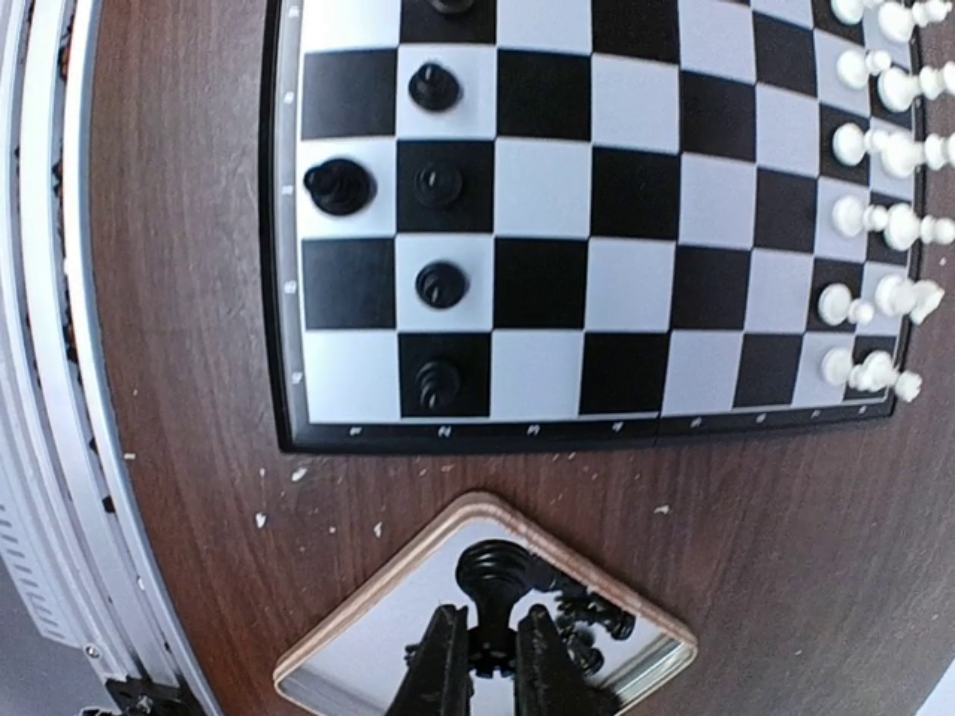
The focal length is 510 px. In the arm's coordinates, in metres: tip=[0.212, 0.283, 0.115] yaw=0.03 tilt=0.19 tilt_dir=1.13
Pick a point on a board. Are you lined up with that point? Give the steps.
Board: pixel (645, 245)
Going straight down, the gripper lands at: (493, 625)
Error right in the picture ~ 0.061 m
Error up in the picture ~ 0.071 m
Picture right, in the arm's axes = (cos(yaw), sin(yaw)) = (cos(0.03), sin(0.03)) = (1.000, 0.030)
Picture up, in the arm's axes = (-sin(yaw), cos(yaw)) = (-0.030, 1.000)
Move = error right * picture right + error up * picture up = 0.061 * (1.000, 0.030) + 0.071 * (-0.030, 1.000) = (0.059, 0.073) m
Goal = tip + move = (0.212, 0.283) + (0.059, 0.073) = (0.271, 0.356) m
Length of the move = sqrt(0.059**2 + 0.073**2) = 0.094 m
Lined up (within 0.02 m)? 0.094 >= 0.02, so no
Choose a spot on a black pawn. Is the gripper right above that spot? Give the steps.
Black pawn: pixel (433, 88)
Going straight down, the gripper lands at: (493, 625)
Error right in the picture ~ -0.008 m
Error up in the picture ~ 0.121 m
Picture right, in the arm's axes = (cos(yaw), sin(yaw)) = (cos(0.03), sin(0.03)) = (1.000, 0.030)
Picture up, in the arm's axes = (-sin(yaw), cos(yaw)) = (-0.030, 1.000)
Move = error right * picture right + error up * picture up = -0.008 * (1.000, 0.030) + 0.121 * (-0.030, 1.000) = (-0.012, 0.121) m
Goal = tip + move = (0.212, 0.283) + (-0.012, 0.121) = (0.200, 0.404) m
Length of the move = sqrt((-0.012)**2 + 0.121**2) = 0.122 m
Lined up (within 0.02 m)? 0.122 >= 0.02, so no
